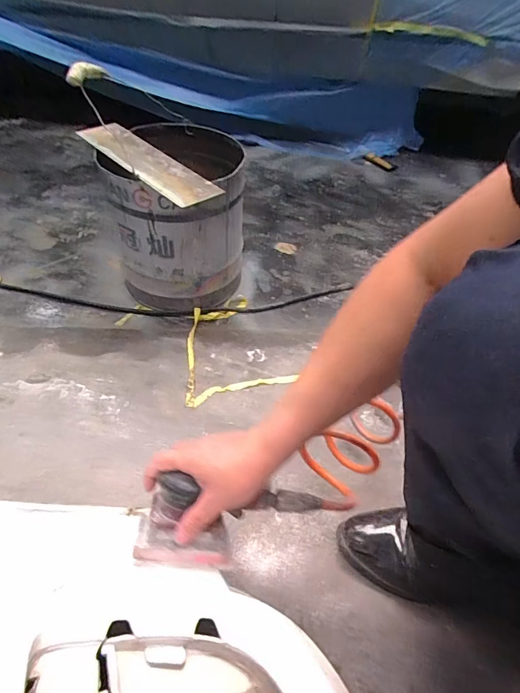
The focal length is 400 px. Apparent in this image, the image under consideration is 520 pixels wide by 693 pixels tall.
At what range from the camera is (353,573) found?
0.490 metres

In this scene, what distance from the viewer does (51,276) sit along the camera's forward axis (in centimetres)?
103.0

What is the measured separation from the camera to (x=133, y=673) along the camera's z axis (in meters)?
0.314

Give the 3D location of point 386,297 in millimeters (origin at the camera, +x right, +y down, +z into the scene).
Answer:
(101, -39, 317)

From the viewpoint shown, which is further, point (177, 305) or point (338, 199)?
point (338, 199)

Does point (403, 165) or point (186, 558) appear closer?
point (186, 558)

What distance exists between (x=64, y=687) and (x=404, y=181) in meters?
1.566

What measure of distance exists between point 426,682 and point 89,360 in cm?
71.1

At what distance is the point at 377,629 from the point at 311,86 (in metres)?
1.650

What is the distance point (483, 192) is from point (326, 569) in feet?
1.451

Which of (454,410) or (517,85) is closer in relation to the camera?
(454,410)

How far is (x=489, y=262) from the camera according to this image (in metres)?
0.178

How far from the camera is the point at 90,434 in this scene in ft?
2.096

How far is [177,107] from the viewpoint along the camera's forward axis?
1.644 m

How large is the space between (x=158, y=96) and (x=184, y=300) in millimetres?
1170

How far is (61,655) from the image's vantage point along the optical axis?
0.308 metres

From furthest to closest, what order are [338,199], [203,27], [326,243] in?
1. [203,27]
2. [338,199]
3. [326,243]

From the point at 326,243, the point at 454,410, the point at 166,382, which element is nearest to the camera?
the point at 454,410

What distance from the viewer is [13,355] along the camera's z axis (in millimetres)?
802

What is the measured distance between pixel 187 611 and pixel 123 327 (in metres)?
0.662

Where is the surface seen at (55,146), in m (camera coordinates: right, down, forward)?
(-0.844, -0.827, 1.653)

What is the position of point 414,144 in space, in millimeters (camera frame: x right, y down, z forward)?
(617, -807, 1597)

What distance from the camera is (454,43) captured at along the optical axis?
4.396 ft
